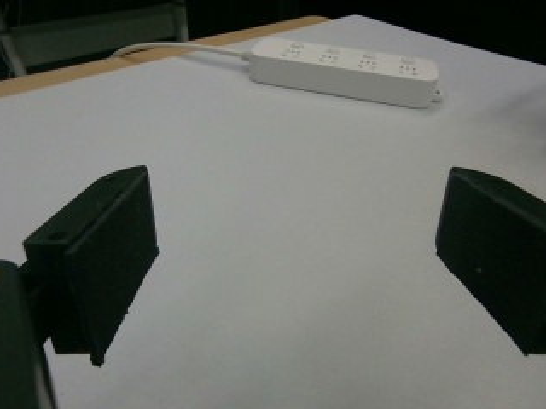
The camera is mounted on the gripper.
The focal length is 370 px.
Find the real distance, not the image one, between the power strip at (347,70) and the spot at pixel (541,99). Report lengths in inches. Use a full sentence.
The Euclidean distance from the power strip at (347,70) to the spot at pixel (541,99) measures 9.3 in.

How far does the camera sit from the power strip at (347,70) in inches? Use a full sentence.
The estimated depth of the power strip at (347,70) from the camera is 15.3 in.

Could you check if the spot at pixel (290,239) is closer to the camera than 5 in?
no

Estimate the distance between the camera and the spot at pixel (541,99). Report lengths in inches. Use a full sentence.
The z-distance from the camera to the spot at pixel (541,99) is 16.7 in.

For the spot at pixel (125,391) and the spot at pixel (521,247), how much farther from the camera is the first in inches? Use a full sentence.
Compared with the spot at pixel (521,247), the spot at pixel (125,391) is farther from the lens by 3.4 in.

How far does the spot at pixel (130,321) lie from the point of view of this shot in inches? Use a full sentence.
In this image, the depth of the spot at pixel (130,321) is roughly 7.5 in.

